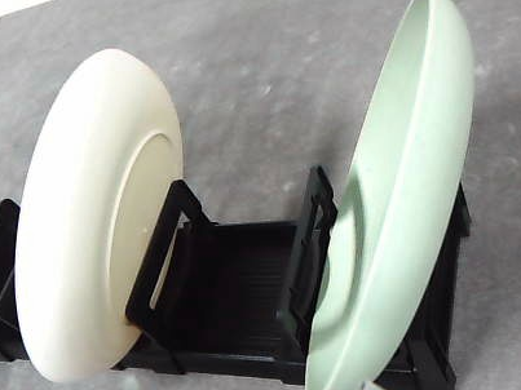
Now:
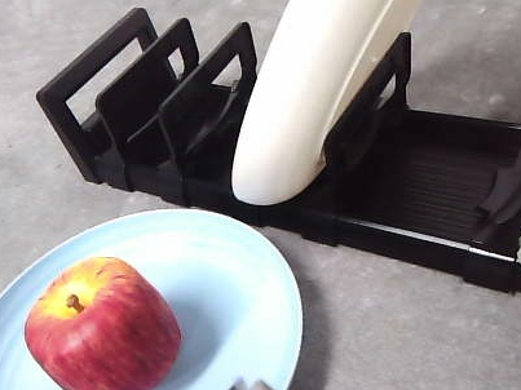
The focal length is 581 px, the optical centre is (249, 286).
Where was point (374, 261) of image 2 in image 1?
[216, 380]
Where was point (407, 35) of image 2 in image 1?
[180, 181]
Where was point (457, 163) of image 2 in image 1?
[264, 264]
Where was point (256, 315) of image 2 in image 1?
out of view
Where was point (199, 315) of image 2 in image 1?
out of view
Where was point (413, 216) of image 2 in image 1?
[232, 334]
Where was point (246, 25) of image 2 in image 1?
hidden
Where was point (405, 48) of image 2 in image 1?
[181, 191]
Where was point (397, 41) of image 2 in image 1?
[171, 191]
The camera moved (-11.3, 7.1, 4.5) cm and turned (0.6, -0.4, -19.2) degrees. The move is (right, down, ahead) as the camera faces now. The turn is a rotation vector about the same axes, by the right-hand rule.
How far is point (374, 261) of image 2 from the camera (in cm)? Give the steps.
In image 1: (216, 380)
Lens distortion: small
Corrected for the turn = (216, 380) rotated by (-0.6, 0.4, 19.2) degrees = (190, 371)
Parallax in x = 190 − 374 = -184 px
Pixels from centre = 190 − 249 = -59 px
Depth = (focal length × move right − pixels from centre × move ahead) / parallax = (581 × (-11.3) − (-59) × 4.5) / (-184) = (-6565.3 − (-265.5)) / (-184) = -6299.8 / (-184) = 34.2 cm
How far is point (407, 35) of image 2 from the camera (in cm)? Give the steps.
In image 1: (180, 181)
Lens distortion: small
Corrected for the turn = (180, 181) rotated by (-0.6, 0.4, 19.2) degrees = (221, 171)
Parallax in x = 221 − 407 = -186 px
Pixels from centre = 221 − 249 = -28 px
Depth = (focal length × move right − pixels from centre × move ahead) / parallax = (581 × (-11.3) − (-28) × 4.5) / (-186) = (-6565.3 − (-126)) / (-186) = -6439.3 / (-186) = 34.6 cm
